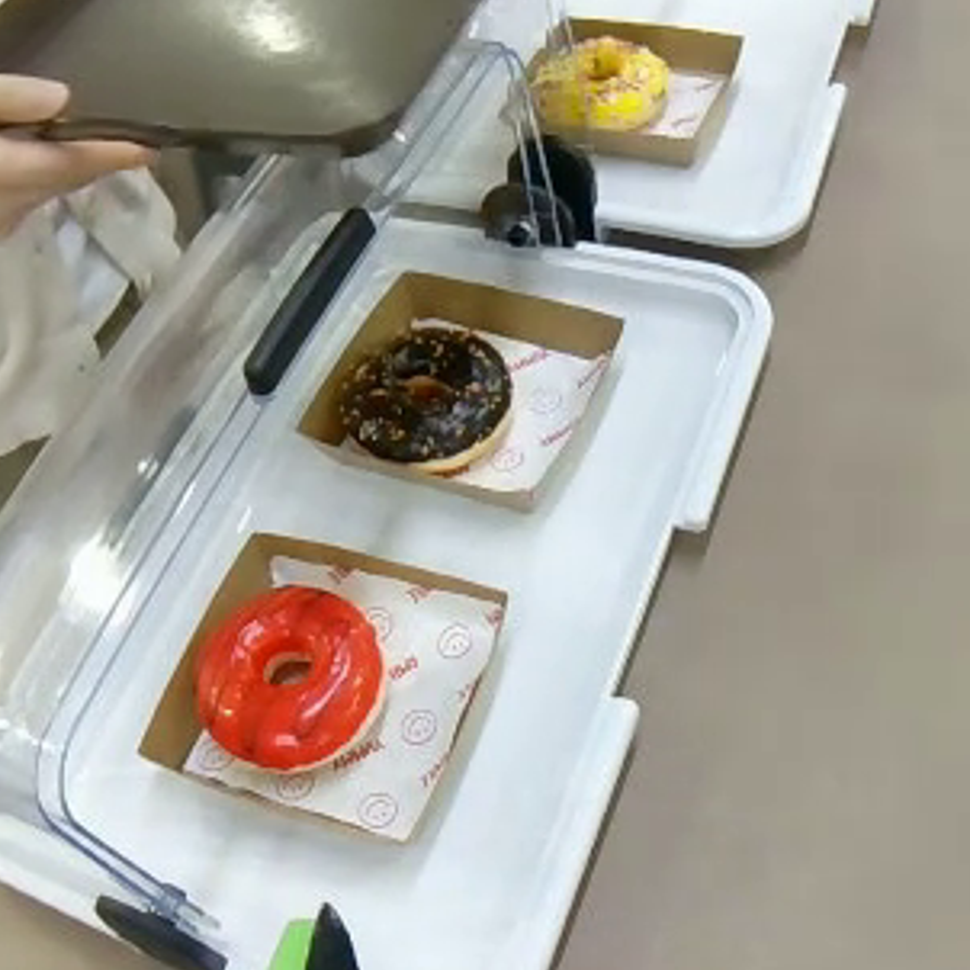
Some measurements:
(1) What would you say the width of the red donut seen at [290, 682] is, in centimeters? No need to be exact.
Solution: 9
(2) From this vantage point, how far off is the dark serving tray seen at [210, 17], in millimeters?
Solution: 491
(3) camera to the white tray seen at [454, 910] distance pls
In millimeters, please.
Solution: 486
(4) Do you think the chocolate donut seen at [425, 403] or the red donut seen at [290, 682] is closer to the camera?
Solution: red donut
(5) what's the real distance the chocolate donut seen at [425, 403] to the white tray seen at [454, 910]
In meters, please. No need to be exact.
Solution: 0.27
